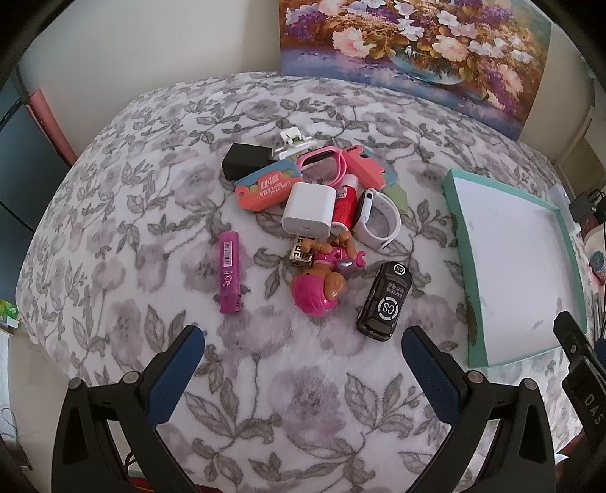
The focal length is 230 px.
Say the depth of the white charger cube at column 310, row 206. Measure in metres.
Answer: 0.196m
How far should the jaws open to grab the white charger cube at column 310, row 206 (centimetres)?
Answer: 4.1cm
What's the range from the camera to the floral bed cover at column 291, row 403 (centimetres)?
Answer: 17.0cm
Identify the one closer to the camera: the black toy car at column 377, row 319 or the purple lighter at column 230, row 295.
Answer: The black toy car
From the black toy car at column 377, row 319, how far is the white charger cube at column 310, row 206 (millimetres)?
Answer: 109mm
